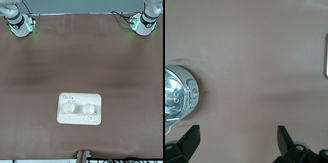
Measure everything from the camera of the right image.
In camera coordinates, the spot at (176, 137) has a depth of sixty-five centimetres.
From where the picture was taken, the spot at (220, 67) is about sixty-one centimetres away.
The image puts the spot at (176, 16) at a depth of fifty-nine centimetres.
Measured in 3D, the distance from the spot at (204, 143) to the spot at (176, 16) is sixty-one centimetres.
As far as I can tell, the spot at (323, 124) is sixty-three centimetres from the camera.
The straight-line distance between the spot at (169, 20) and the spot at (176, 137) is fifty-five centimetres.
